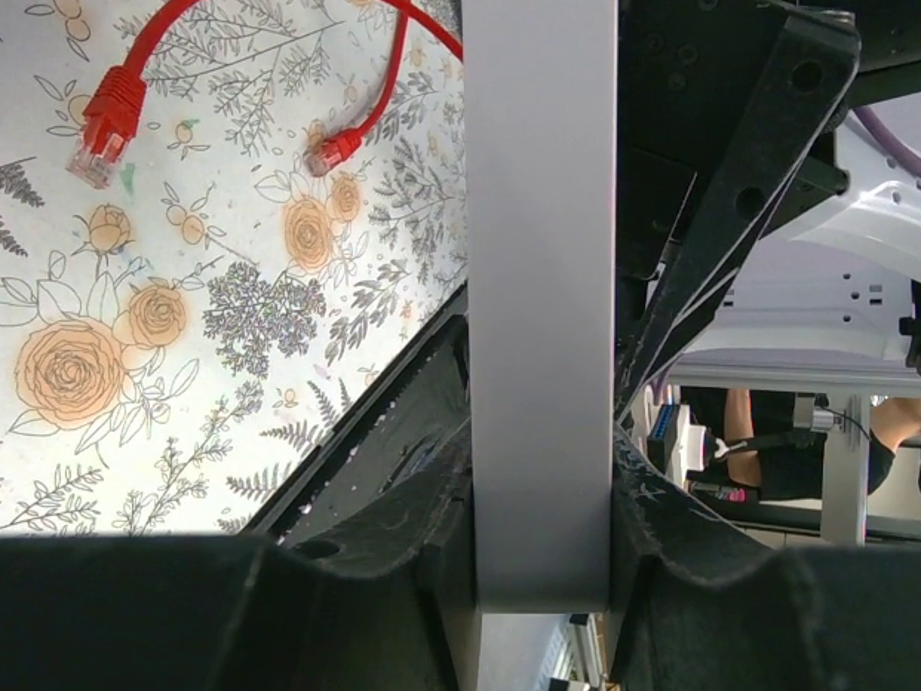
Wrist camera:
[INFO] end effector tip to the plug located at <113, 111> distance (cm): 21.9
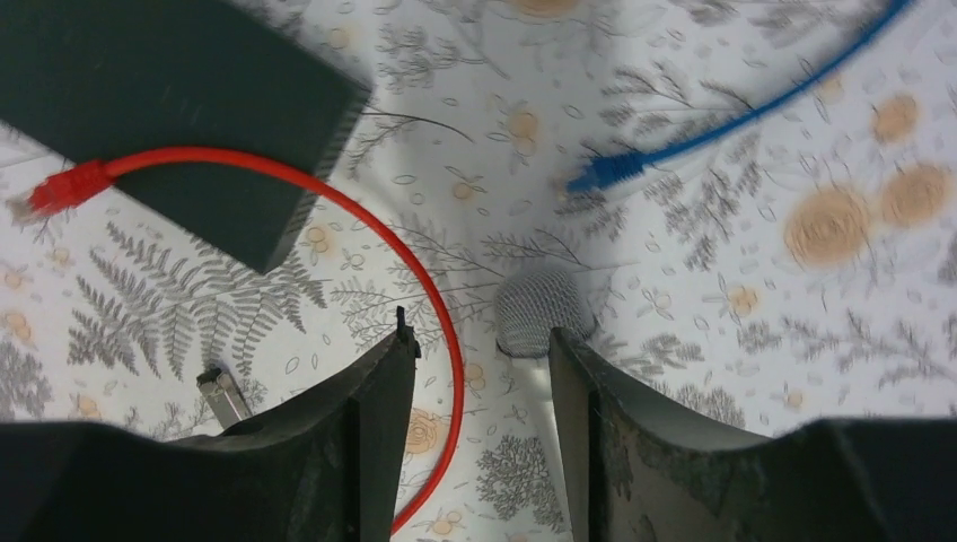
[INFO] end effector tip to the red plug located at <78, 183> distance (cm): 19.1
